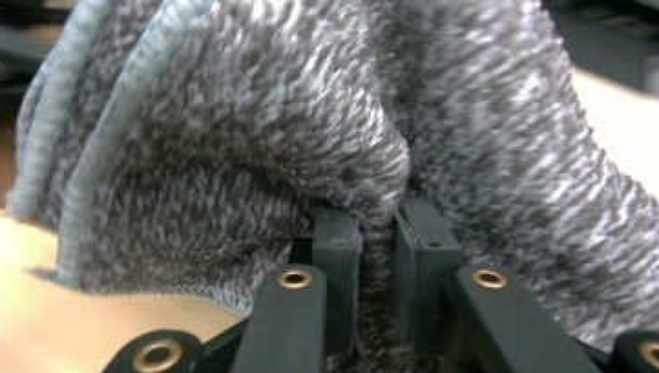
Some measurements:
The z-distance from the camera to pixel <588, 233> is 86 mm.
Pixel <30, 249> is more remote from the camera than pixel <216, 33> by 155 mm.
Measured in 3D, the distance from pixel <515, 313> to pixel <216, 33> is 69 mm.
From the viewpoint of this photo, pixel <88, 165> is 80 mm away.
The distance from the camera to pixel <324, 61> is 76 mm.
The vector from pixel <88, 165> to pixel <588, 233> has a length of 106 mm.
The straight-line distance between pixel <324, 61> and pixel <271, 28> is 11 mm.
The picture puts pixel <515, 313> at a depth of 61 mm.
